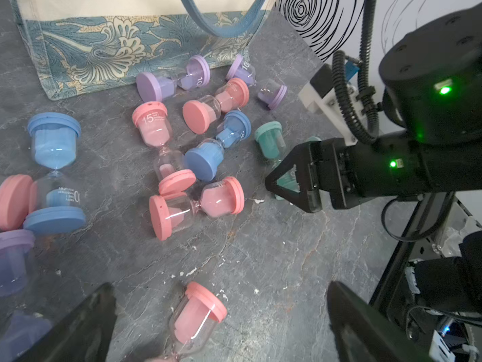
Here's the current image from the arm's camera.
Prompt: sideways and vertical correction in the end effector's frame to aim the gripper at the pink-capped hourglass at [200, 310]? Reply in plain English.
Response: The alignment correction needed for the pink-capped hourglass at [200, 310] in the gripper's frame is 18 millimeters to the left and 112 millimeters down.

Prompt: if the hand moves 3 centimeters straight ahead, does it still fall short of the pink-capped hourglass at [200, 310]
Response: yes

